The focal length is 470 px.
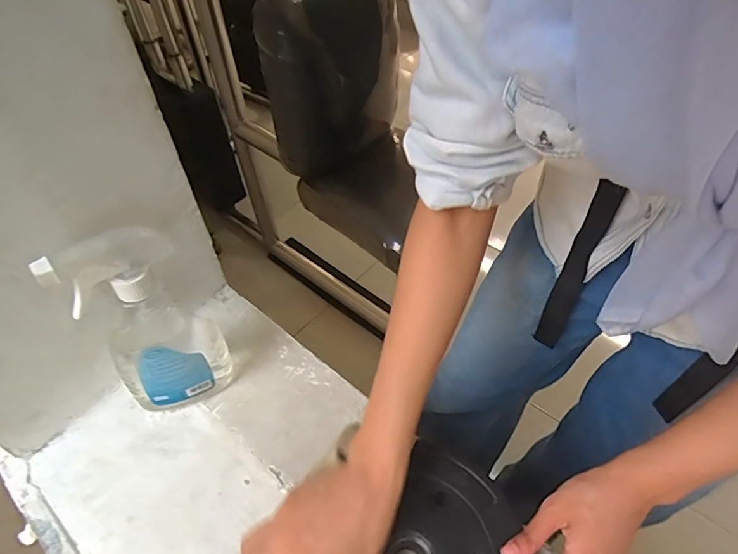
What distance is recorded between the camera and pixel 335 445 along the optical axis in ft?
1.23

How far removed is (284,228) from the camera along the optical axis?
5.324 ft

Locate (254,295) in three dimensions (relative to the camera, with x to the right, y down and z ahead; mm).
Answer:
(-376, 59, 1526)

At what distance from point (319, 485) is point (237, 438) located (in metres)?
0.15

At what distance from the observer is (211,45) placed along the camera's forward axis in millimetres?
1125

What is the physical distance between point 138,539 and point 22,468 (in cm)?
14.5

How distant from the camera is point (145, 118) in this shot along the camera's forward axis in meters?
0.41

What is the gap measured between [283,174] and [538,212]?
1.12 meters

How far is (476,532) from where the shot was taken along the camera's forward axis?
373 millimetres

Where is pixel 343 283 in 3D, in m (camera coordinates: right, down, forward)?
(-0.076, 0.018, 1.397)

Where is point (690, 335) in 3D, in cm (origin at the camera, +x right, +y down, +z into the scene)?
(28.7, 5.2, 41.6)

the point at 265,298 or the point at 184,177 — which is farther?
the point at 265,298

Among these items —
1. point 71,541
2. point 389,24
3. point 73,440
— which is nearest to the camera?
point 71,541

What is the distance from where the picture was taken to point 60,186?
37.7 centimetres

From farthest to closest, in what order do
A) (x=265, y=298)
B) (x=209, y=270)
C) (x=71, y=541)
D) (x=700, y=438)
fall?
1. (x=265, y=298)
2. (x=209, y=270)
3. (x=71, y=541)
4. (x=700, y=438)

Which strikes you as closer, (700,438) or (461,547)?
(700,438)

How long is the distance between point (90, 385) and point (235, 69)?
923 millimetres

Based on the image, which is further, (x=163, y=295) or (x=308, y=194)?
(x=308, y=194)

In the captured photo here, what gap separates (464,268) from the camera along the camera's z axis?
36.1 cm

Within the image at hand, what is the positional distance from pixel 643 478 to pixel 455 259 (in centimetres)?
20.8

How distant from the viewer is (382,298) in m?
1.36

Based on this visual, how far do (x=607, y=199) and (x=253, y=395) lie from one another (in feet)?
1.29

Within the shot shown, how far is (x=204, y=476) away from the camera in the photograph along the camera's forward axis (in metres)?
0.45
